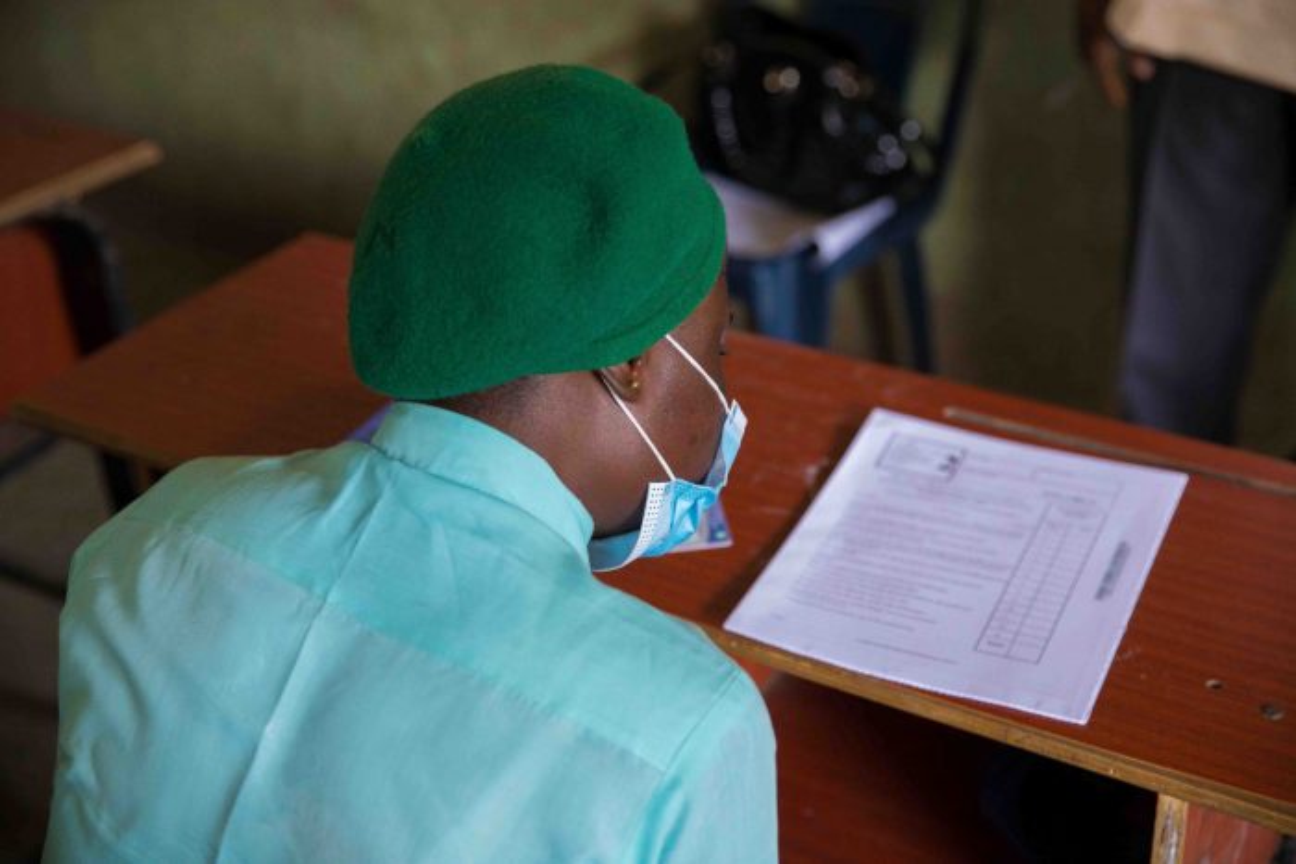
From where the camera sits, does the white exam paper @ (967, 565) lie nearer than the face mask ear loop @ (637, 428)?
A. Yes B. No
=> B. No
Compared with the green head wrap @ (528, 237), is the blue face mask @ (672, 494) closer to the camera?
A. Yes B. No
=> B. No
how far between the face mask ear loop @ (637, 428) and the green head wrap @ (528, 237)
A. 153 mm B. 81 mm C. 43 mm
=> A. 153 mm
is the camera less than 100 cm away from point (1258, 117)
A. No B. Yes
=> A. No
